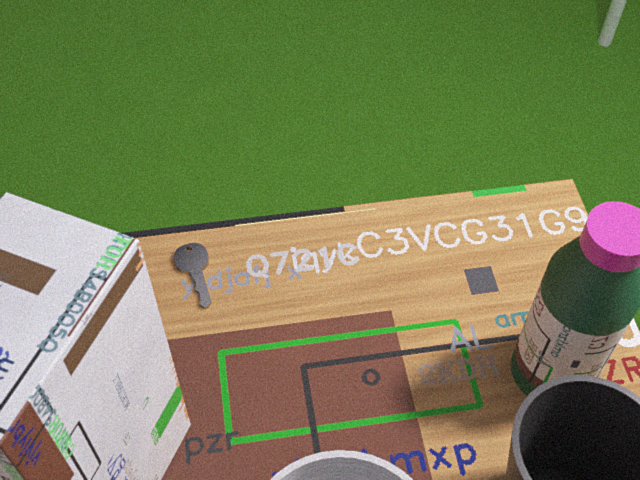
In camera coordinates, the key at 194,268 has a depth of 0.520 m.
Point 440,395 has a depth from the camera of 0.475 m.
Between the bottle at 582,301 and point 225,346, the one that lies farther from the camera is point 225,346.
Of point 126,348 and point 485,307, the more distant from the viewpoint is point 485,307.
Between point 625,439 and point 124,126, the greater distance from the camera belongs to point 124,126.
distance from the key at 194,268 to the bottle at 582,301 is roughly 0.237 m
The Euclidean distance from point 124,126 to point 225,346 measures 1.294 m.
